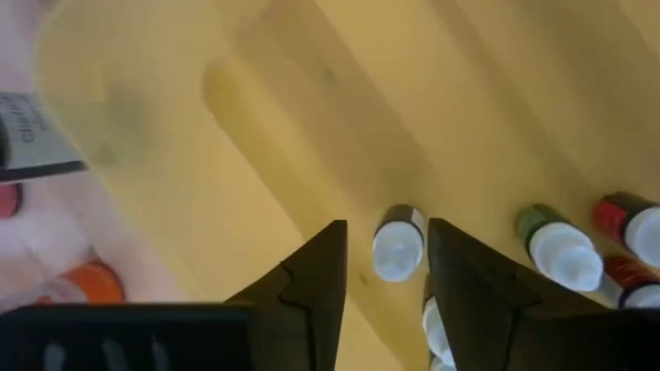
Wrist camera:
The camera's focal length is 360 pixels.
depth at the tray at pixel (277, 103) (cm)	15.7
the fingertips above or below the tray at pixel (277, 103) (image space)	below
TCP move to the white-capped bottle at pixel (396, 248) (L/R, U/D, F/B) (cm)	0.3 to the right, 1.0 down, 0.9 forward
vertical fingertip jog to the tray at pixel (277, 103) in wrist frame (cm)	3.1 up
